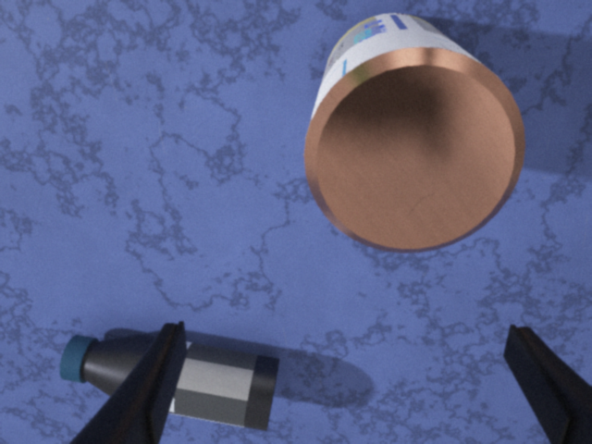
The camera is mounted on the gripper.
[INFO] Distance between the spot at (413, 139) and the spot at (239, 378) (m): 0.22
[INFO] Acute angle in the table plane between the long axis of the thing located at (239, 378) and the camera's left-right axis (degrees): 8
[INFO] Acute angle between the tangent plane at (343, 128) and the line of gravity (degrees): 90
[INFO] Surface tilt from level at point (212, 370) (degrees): 66
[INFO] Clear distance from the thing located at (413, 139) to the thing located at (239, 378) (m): 0.15
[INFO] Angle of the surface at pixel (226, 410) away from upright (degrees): 82
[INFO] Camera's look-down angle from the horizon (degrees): 62
